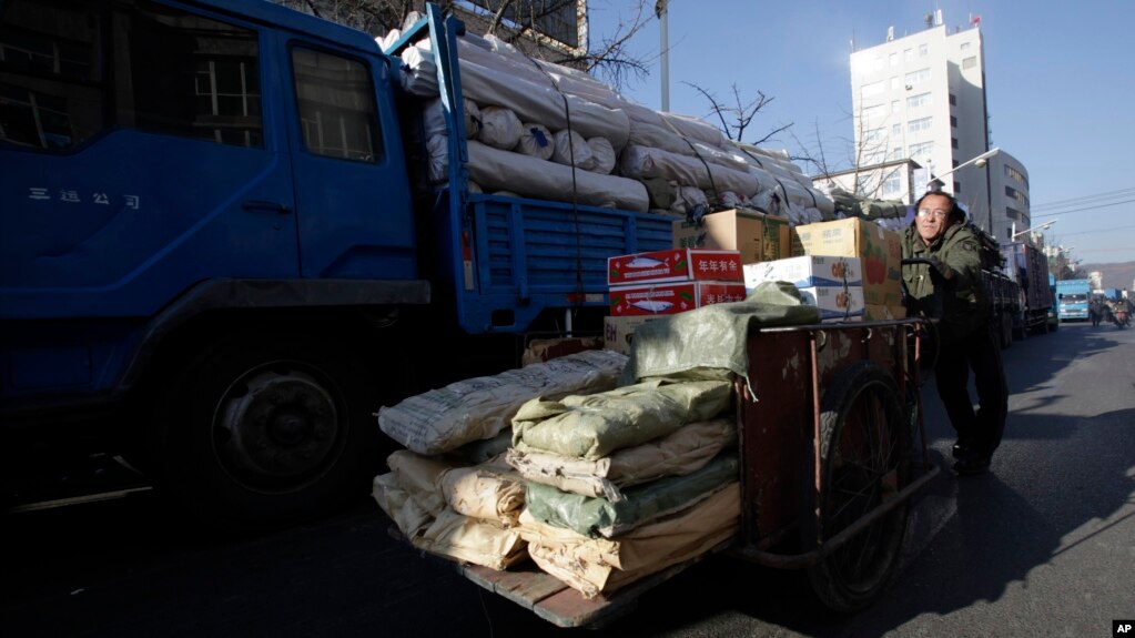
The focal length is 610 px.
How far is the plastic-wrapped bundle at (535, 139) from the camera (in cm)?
451.0
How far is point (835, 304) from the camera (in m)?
3.424
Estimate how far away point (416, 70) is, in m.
3.895
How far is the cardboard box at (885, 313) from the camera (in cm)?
401.2
